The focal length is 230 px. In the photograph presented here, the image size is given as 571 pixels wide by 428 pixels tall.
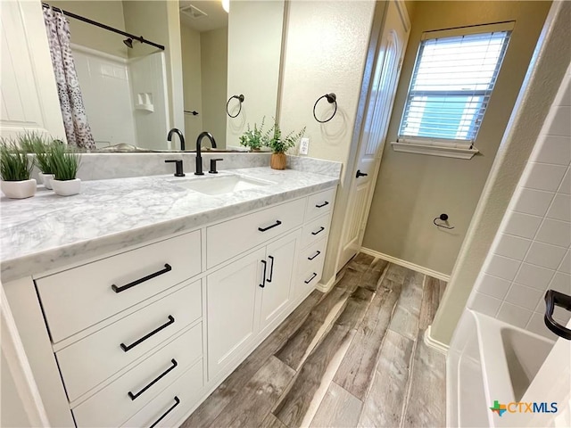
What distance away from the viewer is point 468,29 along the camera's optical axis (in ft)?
5.65

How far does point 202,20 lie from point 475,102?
2003mm

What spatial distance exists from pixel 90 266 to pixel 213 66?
4.24 feet

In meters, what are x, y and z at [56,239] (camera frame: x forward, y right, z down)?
(0.50, -0.49, 0.05)

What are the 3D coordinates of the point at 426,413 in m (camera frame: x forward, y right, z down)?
(1.09, 0.67, 0.94)

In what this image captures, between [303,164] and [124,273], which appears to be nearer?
[124,273]

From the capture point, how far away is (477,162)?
6.08ft

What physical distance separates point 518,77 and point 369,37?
1.20 meters

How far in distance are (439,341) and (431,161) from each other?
4.67 feet

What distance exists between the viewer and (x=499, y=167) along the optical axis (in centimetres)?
110

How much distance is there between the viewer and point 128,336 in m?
0.66

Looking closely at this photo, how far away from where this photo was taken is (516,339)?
3.53 feet

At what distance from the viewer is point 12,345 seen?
36 centimetres

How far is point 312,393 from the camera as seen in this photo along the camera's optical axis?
1.13 m

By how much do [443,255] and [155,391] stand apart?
7.73ft

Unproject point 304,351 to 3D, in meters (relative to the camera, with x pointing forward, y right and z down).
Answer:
(1.34, 0.11, 0.80)

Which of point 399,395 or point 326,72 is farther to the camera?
point 326,72

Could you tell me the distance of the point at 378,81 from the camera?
160 centimetres

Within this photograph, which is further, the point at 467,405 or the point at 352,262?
the point at 352,262

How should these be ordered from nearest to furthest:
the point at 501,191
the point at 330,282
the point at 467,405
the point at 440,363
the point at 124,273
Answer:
the point at 124,273 < the point at 467,405 < the point at 501,191 < the point at 440,363 < the point at 330,282

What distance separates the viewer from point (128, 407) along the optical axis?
722 mm

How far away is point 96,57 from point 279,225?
98 cm

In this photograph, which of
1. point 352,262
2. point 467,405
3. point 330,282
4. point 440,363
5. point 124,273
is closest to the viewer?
point 124,273
